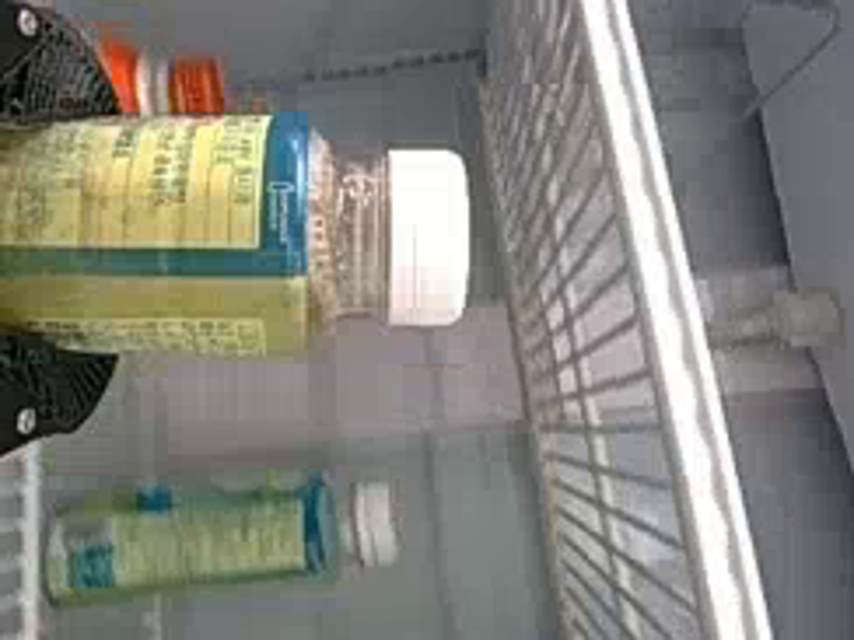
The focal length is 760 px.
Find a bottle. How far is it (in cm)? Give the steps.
Location: (120, 232)
Edges: (96, 124), (96, 351)
Size in the image = 351 − 124 = 227 px
Real size ≈ 5.0 cm
Distance from the camera = focal length × real size / size in the image = 760 × 5.0 / 227 = 16.7 cm
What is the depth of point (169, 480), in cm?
54.0
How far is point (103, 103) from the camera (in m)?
0.179
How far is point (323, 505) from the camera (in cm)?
37.9
